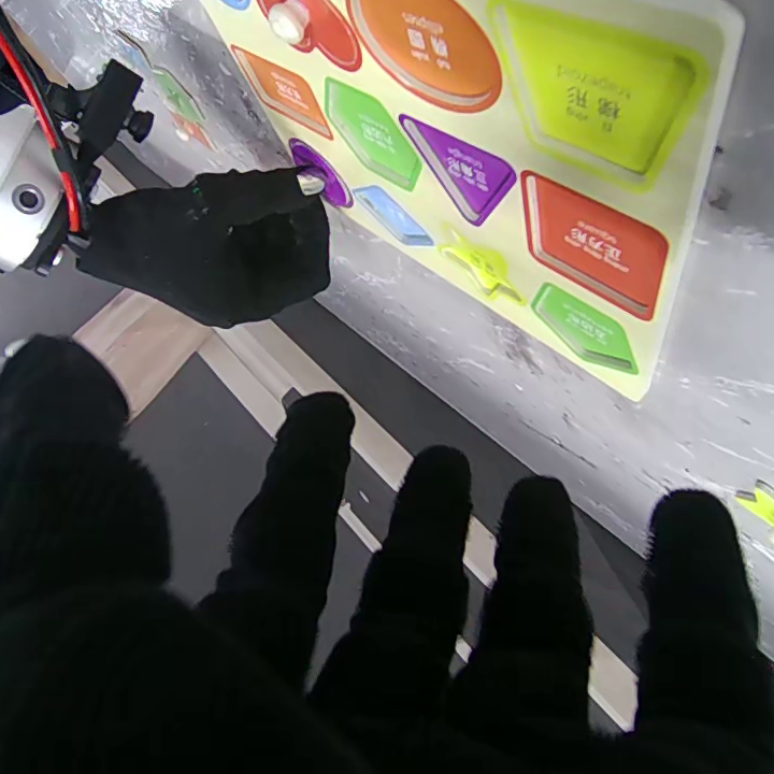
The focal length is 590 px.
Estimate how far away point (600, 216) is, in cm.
16.8
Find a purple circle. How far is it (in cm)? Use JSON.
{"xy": [305, 157], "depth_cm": 29.7}
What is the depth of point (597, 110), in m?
0.14
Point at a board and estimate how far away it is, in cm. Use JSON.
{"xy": [501, 122], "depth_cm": 16.9}
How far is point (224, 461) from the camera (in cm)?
70.4
